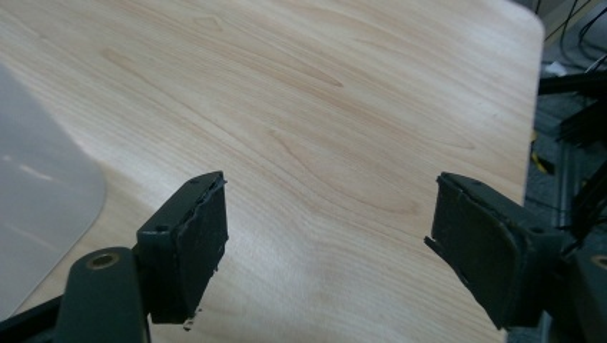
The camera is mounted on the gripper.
(1) depth of pixel (57, 46) relative to pixel (82, 245), how much more
Tell me briefly.
Solution: The depth gap between pixel (82, 245) and the farther pixel (57, 46) is 1.7 inches.
(2) What's the z-distance of pixel (128, 310) from the camera? Tell me briefly.
Solution: Pixel (128, 310) appears at a camera distance of 2.0 inches.
(3) How far into the scene is pixel (33, 183), counting from the camera? Tell me briefly.
Solution: Pixel (33, 183) sits 6.1 inches from the camera.
(4) Which object lies further away from the lens, pixel (143, 190) or pixel (480, 96)? Tell me briefly.
Solution: Measured from the camera, the farther of pixel (143, 190) and pixel (480, 96) is pixel (480, 96).
(5) distance camera pixel (507, 137)
Tell me briefly.
Solution: From the lens, pixel (507, 137) is about 8.6 inches away.
(6) If you stretched a string from pixel (128, 310) straight to pixel (57, 46), how long would it be? Tell me briefly.
Solution: The direct distance between pixel (128, 310) and pixel (57, 46) works out to 8.2 inches.
